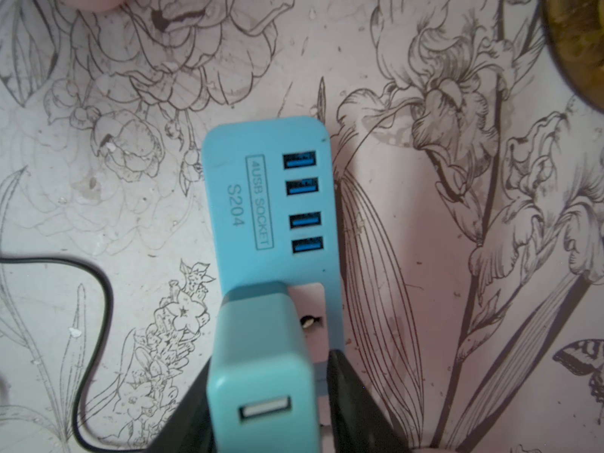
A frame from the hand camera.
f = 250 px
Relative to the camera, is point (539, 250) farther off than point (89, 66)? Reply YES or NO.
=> YES.
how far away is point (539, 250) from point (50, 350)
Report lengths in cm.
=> 27.0 centimeters.
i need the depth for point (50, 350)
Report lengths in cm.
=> 11.7 centimeters.
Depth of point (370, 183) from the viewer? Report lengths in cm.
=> 13.5 centimeters.
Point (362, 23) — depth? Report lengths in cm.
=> 12.1 centimeters.
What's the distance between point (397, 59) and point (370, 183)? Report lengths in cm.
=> 5.6 centimeters.
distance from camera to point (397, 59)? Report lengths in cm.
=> 12.7 centimeters.
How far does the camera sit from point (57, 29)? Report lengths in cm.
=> 9.7 centimeters.
